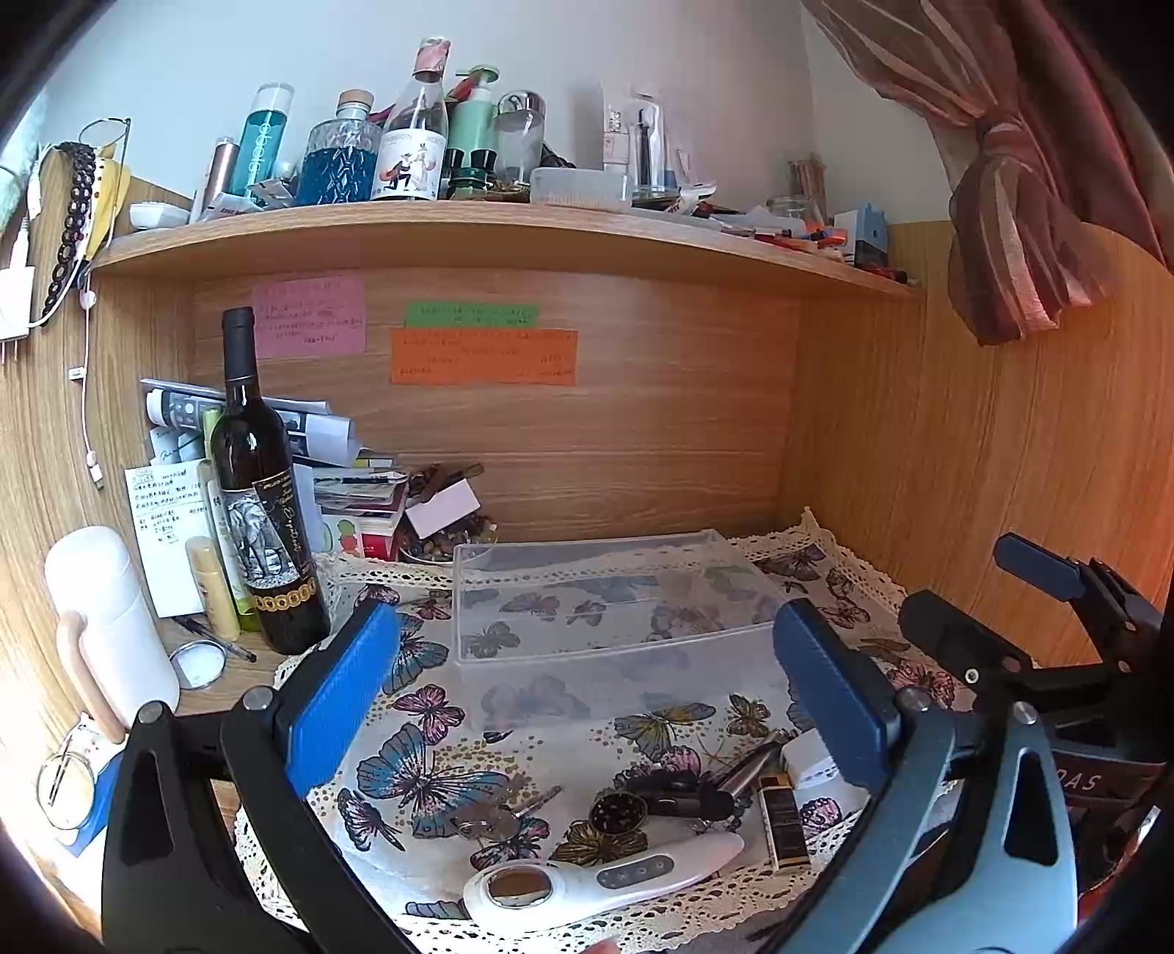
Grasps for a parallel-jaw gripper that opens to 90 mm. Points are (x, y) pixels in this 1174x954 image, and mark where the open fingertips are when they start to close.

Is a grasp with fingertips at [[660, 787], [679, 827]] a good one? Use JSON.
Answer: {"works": false, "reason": "misses"}

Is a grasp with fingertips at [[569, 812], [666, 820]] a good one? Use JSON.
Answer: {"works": false, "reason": "blocked"}

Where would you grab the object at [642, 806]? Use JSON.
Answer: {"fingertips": [[613, 781], [622, 856]]}

